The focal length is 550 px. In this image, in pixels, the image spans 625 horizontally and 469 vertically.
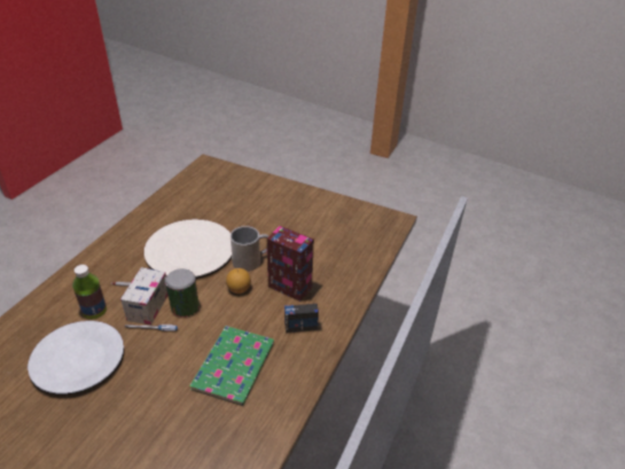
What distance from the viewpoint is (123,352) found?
131.1 cm

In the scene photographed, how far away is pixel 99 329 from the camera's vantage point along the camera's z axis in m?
1.345

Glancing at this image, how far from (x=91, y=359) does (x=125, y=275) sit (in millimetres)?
292

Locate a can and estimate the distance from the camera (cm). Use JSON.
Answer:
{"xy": [182, 292], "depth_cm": 134.5}

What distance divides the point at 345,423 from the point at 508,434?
55.1 cm

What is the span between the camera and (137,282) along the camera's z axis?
1.384 metres

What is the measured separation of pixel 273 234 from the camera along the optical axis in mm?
1398

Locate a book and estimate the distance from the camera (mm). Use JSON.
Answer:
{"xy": [233, 366], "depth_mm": 1271}

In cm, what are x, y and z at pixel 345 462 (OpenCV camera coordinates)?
(6.1, 41.9, 99.6)

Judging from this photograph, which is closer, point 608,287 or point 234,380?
point 234,380

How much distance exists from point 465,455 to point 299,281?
2.880ft

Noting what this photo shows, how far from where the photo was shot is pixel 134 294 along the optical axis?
135.3 centimetres

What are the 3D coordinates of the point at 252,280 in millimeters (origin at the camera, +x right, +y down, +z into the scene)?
(-166, 128, 1517)

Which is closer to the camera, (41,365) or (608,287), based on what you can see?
(41,365)

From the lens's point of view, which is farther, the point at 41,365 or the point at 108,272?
the point at 108,272

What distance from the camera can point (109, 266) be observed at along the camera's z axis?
1544mm

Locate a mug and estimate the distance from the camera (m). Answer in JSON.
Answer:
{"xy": [245, 252], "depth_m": 1.499}

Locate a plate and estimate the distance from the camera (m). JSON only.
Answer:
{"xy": [75, 357], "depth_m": 1.292}

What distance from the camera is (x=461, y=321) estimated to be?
2226mm

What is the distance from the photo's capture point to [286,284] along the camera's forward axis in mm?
1449

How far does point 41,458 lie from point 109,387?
193mm
